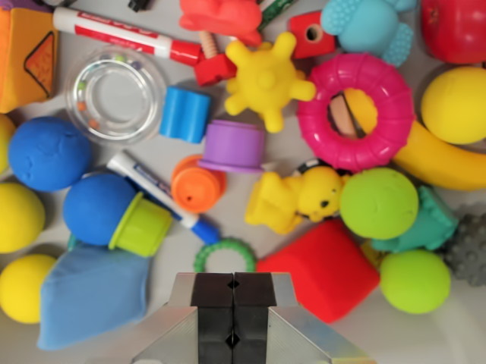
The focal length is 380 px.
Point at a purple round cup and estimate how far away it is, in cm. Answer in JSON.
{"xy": [235, 144], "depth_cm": 30.3}
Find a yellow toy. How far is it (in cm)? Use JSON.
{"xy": [267, 81], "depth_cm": 28.2}
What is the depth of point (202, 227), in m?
0.364
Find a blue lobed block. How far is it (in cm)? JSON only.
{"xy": [186, 108], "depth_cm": 31.3}
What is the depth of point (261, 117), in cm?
33.8
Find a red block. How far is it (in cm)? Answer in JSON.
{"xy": [332, 277], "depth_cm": 32.9}
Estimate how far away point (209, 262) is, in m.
0.390
